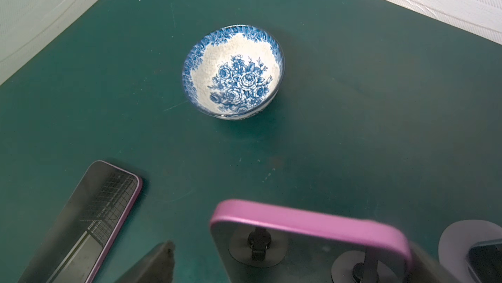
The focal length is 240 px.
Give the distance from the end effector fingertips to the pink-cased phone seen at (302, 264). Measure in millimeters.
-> 9 mm.
